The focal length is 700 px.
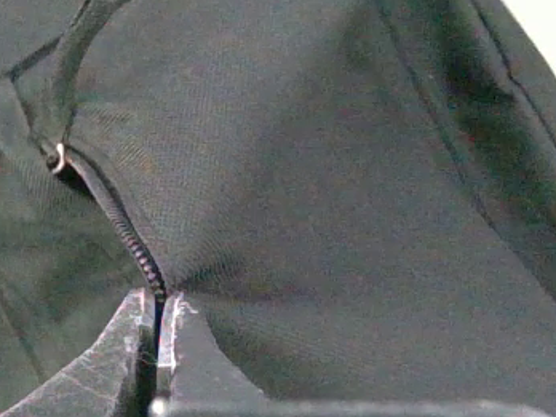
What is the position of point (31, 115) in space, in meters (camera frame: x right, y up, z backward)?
(-0.100, 0.037, -0.269)

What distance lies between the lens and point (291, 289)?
0.817 feet

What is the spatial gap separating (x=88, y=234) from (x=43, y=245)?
0.075ft

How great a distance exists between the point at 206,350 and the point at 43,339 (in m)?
0.203

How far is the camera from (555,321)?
0.278 metres

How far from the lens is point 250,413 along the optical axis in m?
0.034

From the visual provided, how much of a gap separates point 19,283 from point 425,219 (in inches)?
6.69

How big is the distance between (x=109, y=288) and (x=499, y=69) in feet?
0.595

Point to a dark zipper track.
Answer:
(120, 222)

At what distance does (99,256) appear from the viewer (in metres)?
0.272

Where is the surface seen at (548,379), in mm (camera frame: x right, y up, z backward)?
(97, -62, -263)

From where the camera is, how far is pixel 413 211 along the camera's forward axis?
288 millimetres

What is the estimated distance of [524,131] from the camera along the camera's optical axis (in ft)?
0.958

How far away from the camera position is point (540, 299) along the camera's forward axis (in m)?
0.282

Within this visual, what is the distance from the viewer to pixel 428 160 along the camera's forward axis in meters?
0.300
